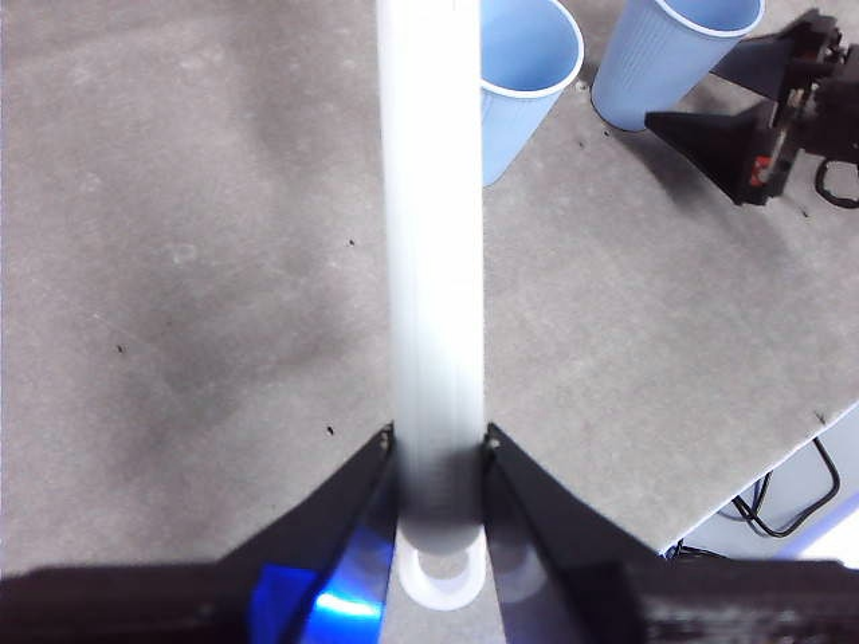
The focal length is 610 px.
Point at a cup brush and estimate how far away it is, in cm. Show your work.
Pixel: (431, 240)
Edge pixels: (390, 306), (483, 304)
Size in the image = √((483 - 390)² + (306 - 304)²) = 93 px
Real size ≈ 1.7 cm
Depth = focal length · real size / size in the image = 610 · 1.7 / 93 = 11.2 cm
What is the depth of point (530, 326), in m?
0.40
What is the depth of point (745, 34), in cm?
37.7
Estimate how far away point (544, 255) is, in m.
0.42
